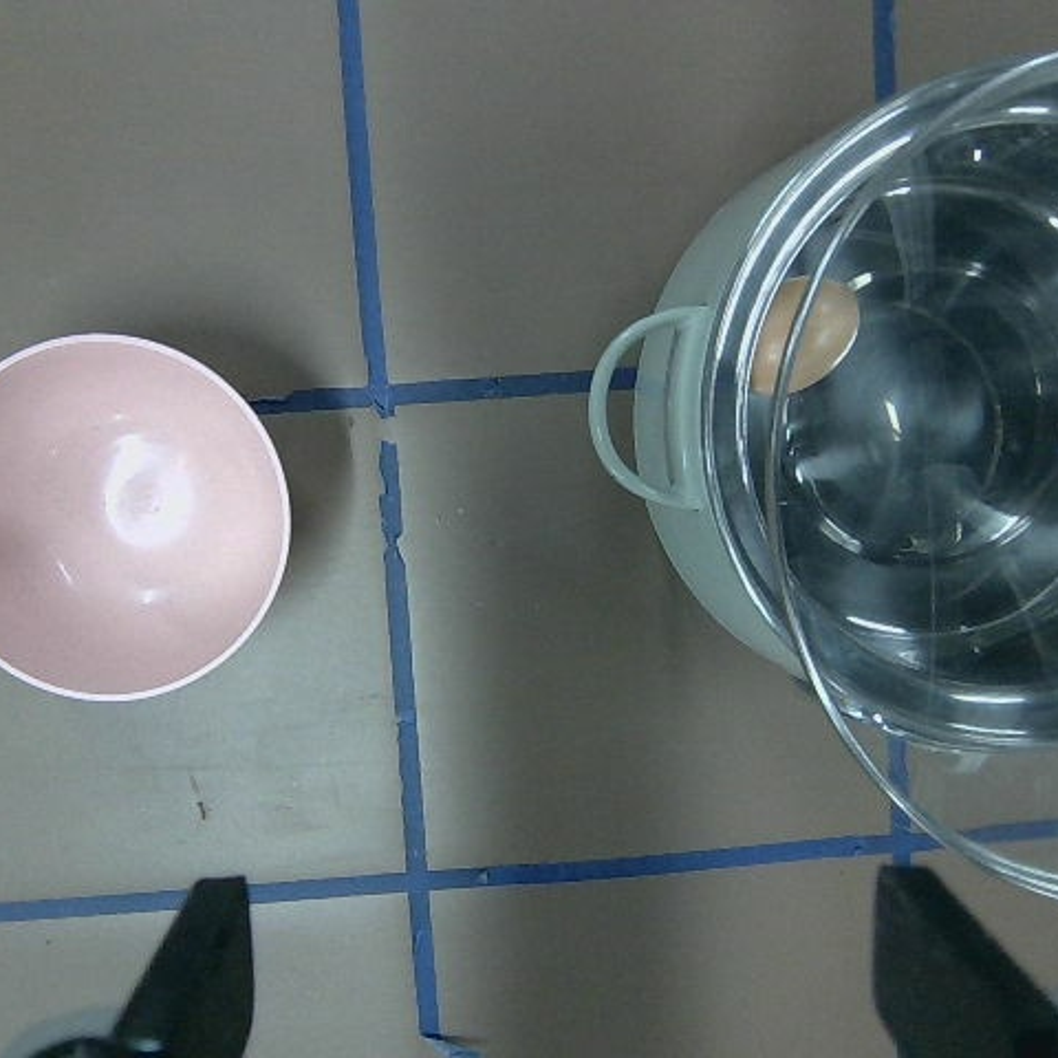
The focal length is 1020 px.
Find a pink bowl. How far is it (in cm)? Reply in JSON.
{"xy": [104, 490], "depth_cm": 47.0}
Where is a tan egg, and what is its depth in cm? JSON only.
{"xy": [834, 320], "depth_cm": 40.7}
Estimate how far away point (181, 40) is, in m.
0.461
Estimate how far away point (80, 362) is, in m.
0.411
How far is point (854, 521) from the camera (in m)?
0.449
